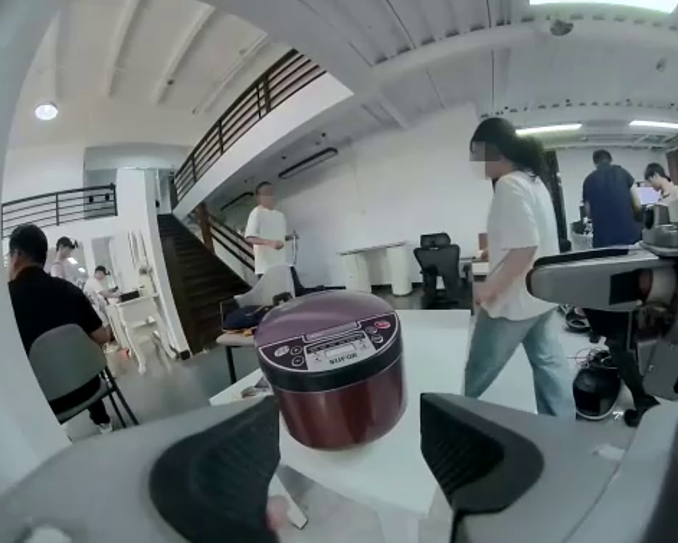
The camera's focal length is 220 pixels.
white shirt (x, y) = (518, 223)
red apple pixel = Not in the image.
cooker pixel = (333, 386)
